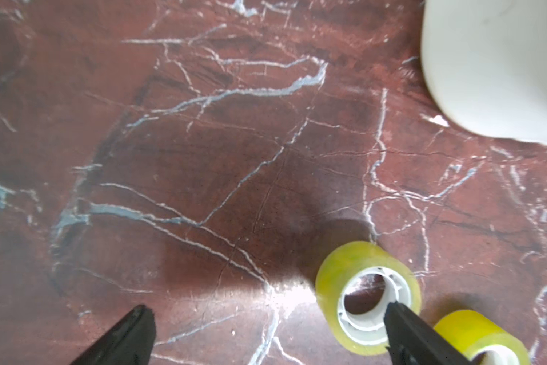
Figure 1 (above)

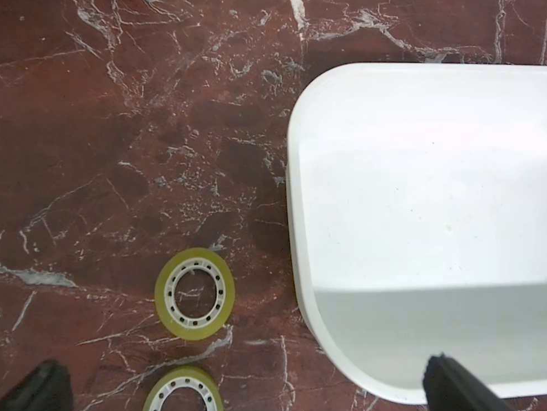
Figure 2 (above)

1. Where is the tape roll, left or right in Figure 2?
Left
